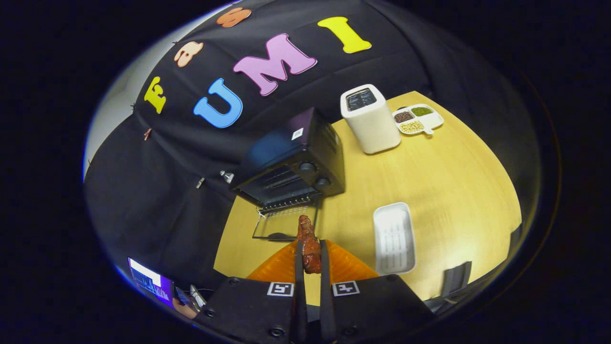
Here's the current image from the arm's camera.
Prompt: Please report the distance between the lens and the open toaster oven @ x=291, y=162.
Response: Depth: 329 millimetres.

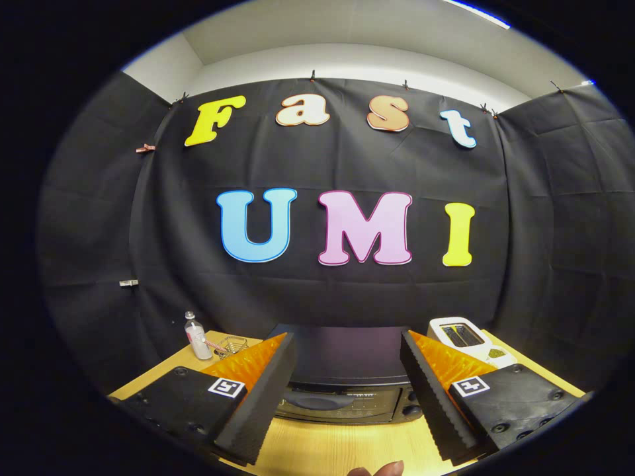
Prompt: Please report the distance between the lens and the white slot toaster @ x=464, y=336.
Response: Depth: 374 millimetres.

